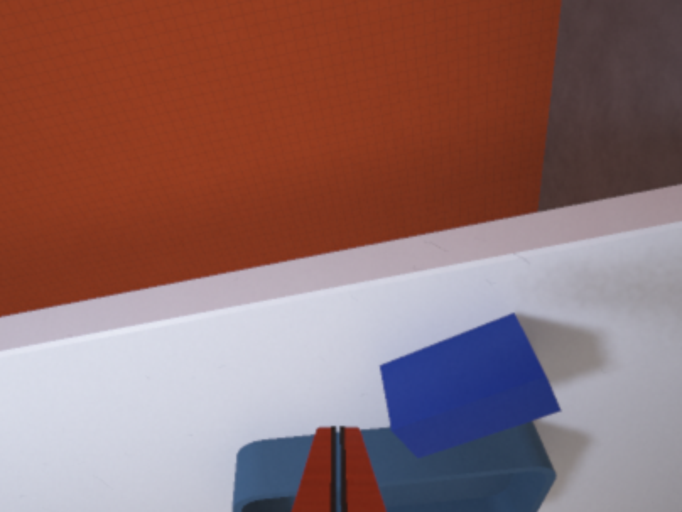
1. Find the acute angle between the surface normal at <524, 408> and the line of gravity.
Roughly 0°
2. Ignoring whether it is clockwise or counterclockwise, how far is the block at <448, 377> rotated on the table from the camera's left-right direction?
Roughly 28°
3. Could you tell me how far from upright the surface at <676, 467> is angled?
Roughly 90°
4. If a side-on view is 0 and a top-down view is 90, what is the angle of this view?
Roughly 49°
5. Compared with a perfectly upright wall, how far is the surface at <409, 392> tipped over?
Roughly 0°
